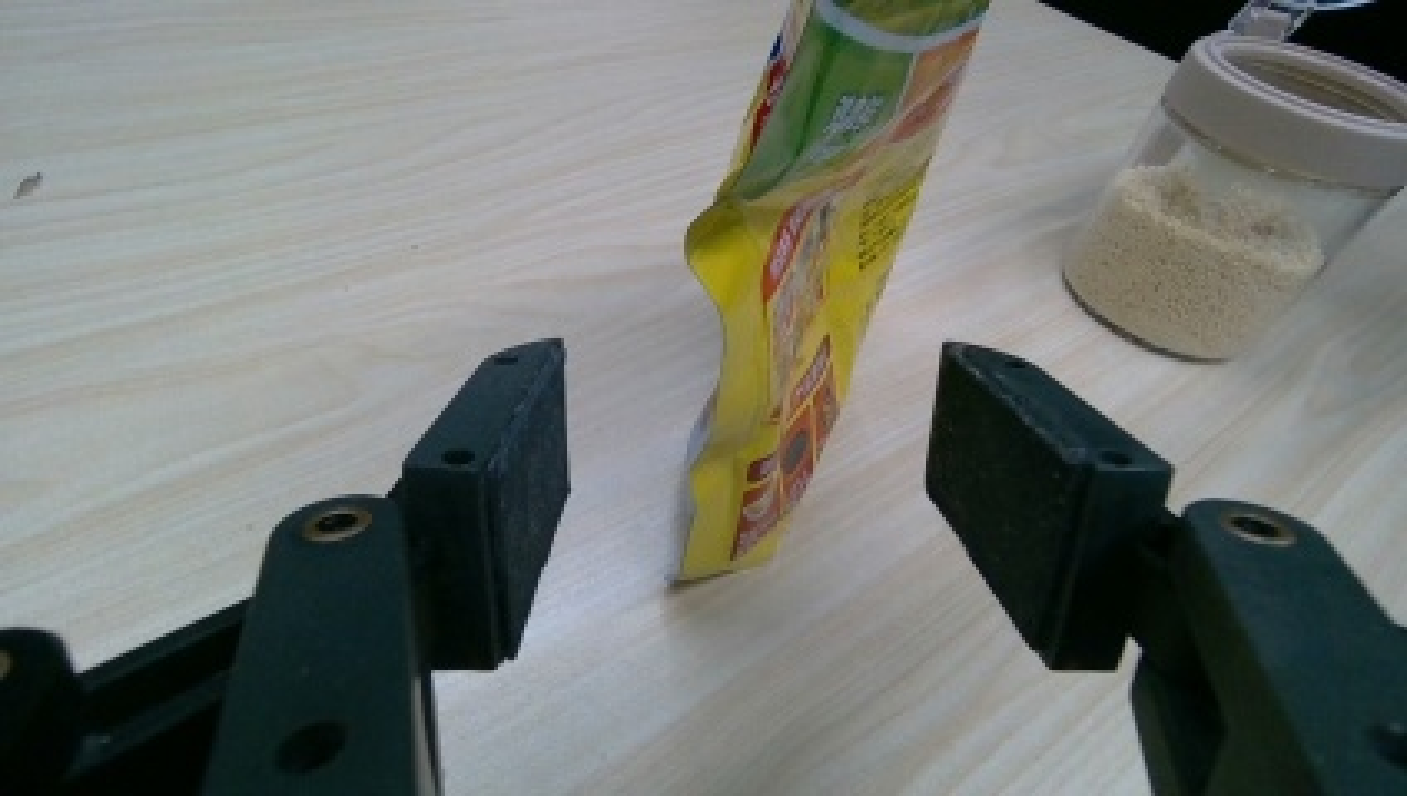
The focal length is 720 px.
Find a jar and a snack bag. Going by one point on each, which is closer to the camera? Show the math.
Jar: at (1262, 170), depth ~ 23.0 cm
Snack bag: at (794, 240), depth ~ 12.6 cm
Comparison: 12.6 < 23.0
Closer to the camera: snack bag
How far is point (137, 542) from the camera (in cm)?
16.8
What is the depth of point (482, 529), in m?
0.07
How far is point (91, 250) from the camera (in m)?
0.23
